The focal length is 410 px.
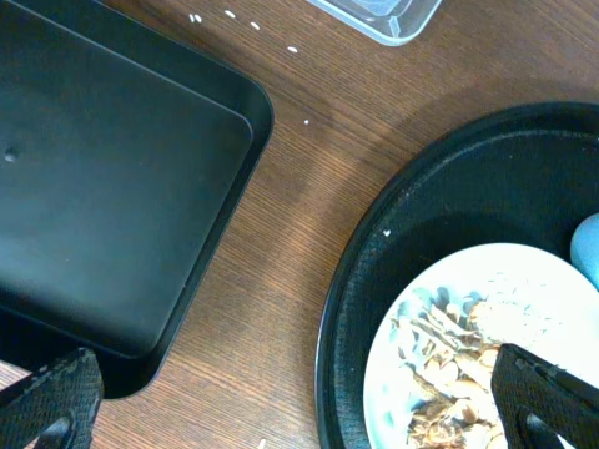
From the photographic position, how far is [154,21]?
25.7 centimetres

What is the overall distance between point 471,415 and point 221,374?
164mm

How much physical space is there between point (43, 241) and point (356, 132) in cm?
20.7

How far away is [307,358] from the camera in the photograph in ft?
0.865

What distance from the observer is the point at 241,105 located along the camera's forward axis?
25.0 cm

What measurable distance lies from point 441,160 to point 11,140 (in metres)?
0.271

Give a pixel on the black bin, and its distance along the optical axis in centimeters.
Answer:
[25, 187], 24.0 centimeters

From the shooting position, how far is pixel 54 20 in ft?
0.801

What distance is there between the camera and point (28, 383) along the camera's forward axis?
74 millimetres

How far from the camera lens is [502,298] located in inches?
10.86

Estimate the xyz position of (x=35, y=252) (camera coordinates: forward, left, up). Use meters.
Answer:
(0.240, 0.157, -0.017)

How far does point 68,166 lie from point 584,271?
349 millimetres

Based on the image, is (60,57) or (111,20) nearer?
(111,20)

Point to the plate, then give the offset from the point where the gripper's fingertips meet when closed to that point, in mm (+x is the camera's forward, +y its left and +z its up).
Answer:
(525, 299), offset (183, -158, -18)

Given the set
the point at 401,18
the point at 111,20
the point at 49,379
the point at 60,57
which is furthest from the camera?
the point at 401,18

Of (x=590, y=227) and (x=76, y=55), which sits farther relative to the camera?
(x=590, y=227)

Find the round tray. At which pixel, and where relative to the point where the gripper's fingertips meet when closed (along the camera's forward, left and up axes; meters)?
[463, 162], offset (0.186, -0.115, 0.077)

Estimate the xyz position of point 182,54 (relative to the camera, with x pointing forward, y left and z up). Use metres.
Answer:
(0.230, 0.066, 0.097)

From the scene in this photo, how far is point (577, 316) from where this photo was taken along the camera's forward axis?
10.98 inches

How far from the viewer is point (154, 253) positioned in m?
0.250
